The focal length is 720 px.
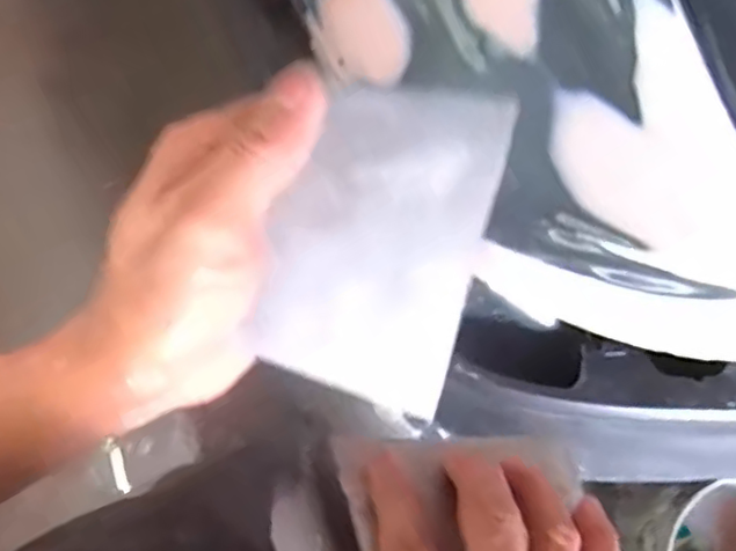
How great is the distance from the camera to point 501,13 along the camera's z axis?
15.27 inches

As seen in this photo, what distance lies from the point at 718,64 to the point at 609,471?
1.257 feet

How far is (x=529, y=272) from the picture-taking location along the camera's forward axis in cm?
56.9

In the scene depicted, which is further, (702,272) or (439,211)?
(702,272)

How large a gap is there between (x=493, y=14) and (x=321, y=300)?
0.21 m

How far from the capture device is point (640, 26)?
352 mm

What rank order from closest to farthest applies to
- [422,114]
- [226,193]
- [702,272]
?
[226,193], [422,114], [702,272]

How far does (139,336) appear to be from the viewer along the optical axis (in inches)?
9.50

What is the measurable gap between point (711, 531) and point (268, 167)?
1.15 meters

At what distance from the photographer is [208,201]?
0.24 meters

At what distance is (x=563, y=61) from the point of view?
0.38 m

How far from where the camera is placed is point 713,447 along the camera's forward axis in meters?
0.59

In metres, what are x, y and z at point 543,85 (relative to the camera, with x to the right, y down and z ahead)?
(0.093, -0.102, 0.384)

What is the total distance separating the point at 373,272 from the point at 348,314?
1.9 cm

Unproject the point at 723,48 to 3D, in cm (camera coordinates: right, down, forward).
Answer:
(19.5, -12.5, 39.5)

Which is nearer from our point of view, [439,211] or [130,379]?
[130,379]

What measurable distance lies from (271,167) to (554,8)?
0.682 feet

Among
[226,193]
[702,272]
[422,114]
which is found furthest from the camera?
[702,272]

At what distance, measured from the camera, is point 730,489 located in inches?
44.04

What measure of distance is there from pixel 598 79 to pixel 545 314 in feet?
0.80

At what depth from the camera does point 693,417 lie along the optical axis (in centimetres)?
54.7

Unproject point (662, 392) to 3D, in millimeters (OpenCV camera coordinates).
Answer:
(221, 88, 541)

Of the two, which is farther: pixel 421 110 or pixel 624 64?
pixel 624 64
